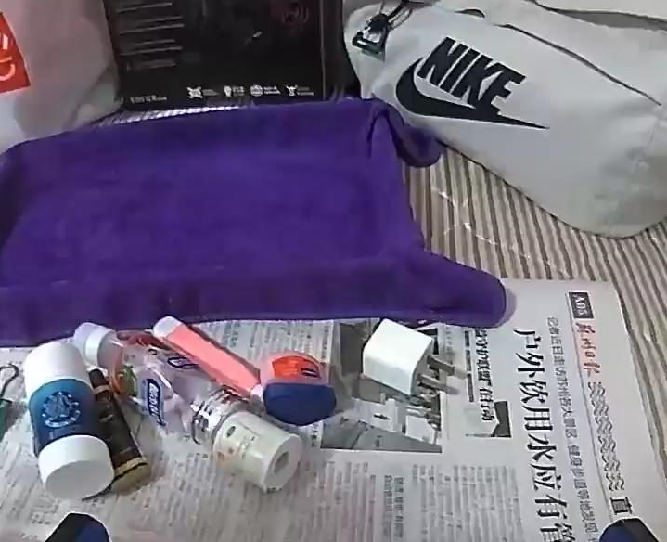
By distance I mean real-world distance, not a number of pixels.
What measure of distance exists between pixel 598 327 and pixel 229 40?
401 mm

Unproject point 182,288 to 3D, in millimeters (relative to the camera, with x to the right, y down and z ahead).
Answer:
(-84, 8, 313)

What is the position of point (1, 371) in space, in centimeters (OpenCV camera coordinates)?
(-20.9, 5.6, 31.2)

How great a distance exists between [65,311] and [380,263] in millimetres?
187

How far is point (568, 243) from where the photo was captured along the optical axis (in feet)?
1.242

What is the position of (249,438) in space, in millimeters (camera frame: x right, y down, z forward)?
(-38, 73, 242)

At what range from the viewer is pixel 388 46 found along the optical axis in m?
0.461

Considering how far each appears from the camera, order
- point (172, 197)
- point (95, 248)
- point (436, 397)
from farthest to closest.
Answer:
point (172, 197), point (95, 248), point (436, 397)

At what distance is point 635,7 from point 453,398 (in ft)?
0.883

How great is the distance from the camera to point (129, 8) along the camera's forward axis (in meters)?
0.477

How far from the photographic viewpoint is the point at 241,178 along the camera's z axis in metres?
0.437

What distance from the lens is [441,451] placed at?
0.262m

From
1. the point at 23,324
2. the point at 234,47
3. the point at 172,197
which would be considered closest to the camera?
the point at 23,324

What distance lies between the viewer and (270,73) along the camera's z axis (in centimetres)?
52.1

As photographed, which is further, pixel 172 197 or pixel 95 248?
pixel 172 197

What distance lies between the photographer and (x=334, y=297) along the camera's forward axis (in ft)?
1.041

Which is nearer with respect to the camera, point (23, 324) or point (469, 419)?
point (469, 419)

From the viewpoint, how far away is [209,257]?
0.368 m

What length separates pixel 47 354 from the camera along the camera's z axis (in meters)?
0.263

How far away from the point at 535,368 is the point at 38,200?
40.6 centimetres

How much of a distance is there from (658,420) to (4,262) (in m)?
0.452

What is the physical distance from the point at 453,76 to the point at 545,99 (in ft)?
0.268

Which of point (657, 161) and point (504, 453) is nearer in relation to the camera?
point (504, 453)
